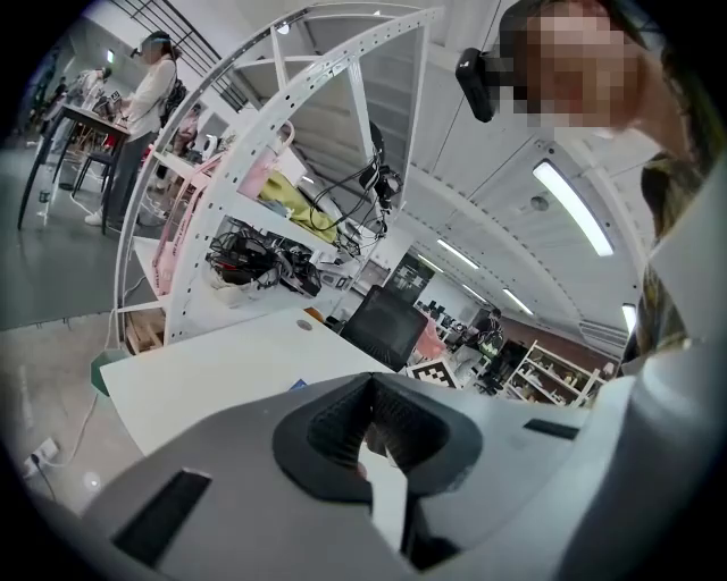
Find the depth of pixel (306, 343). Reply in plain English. Pixel (306, 343) lies at roughly 0.47 metres from the camera.
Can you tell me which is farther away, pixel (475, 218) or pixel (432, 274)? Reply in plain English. Of pixel (475, 218) and pixel (432, 274), the more remote from the camera is pixel (432, 274).
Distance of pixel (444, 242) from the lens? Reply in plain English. The estimated depth of pixel (444, 242) from the camera is 3.65 metres.
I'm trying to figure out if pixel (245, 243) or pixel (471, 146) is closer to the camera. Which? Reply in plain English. Of pixel (245, 243) and pixel (471, 146), the shallower in depth is pixel (245, 243).
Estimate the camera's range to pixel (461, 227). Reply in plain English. In this image, the depth of pixel (461, 227) is roughly 3.21 metres.
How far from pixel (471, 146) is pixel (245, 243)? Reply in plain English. The direct distance between pixel (245, 243) and pixel (471, 146) works out to 2.43 metres.
